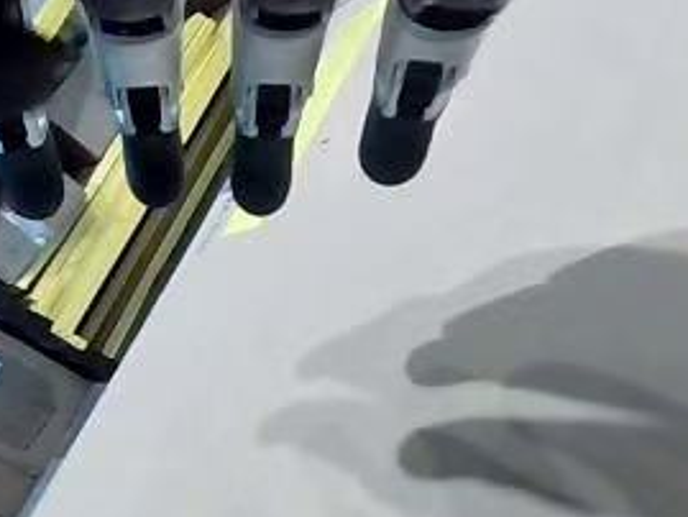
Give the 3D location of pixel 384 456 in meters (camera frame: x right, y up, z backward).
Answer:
(0.009, -0.044, -0.183)

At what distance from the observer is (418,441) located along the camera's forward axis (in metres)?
0.180

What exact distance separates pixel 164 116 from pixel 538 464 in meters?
0.094

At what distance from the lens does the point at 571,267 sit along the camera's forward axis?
0.183 meters

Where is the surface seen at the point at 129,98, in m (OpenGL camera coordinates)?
(-0.040, 0.030, -0.150)

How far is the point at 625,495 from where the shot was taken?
0.144 metres

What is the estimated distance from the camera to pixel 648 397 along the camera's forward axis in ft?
0.498

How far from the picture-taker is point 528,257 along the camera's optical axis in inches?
7.61

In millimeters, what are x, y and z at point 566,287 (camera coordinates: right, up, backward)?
(43, -7, -179)

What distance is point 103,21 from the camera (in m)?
0.129

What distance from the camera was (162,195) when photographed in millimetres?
174

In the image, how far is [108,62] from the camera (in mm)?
144

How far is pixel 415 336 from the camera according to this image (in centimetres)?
20.1
